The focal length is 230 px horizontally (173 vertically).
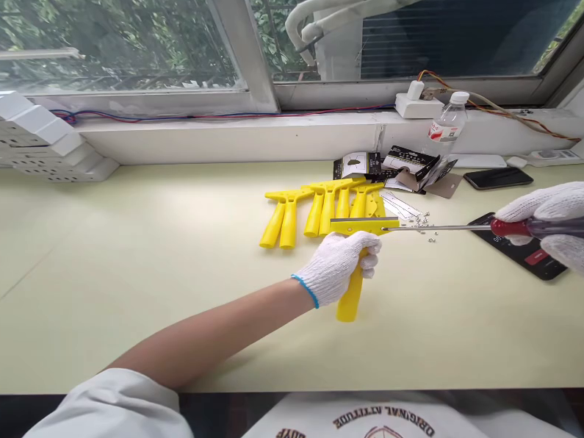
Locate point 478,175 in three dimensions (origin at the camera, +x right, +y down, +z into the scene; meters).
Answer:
(0.557, -0.170, 0.595)

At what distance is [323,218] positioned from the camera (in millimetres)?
468

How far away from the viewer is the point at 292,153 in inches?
23.63

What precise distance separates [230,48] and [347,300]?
661 mm

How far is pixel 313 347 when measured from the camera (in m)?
0.35

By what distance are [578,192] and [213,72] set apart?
678 millimetres

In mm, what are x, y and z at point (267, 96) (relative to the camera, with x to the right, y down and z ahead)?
(-56, -378, 539)

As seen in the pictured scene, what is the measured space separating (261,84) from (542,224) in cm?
61.0

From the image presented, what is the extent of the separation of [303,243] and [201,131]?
1.401 ft

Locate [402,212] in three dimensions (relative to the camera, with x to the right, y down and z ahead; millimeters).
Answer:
(234, -17, 463)

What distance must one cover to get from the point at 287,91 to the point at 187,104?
246 mm

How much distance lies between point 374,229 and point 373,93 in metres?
0.49

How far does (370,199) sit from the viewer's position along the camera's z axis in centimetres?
49.1

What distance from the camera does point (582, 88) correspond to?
14.41 inches

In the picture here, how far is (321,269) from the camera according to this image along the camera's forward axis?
0.28 m

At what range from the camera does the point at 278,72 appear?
3.288 feet

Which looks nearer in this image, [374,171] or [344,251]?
[344,251]

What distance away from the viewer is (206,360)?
0.32 meters

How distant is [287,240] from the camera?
0.46m

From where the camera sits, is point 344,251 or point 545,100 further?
point 545,100

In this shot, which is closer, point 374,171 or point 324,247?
point 324,247
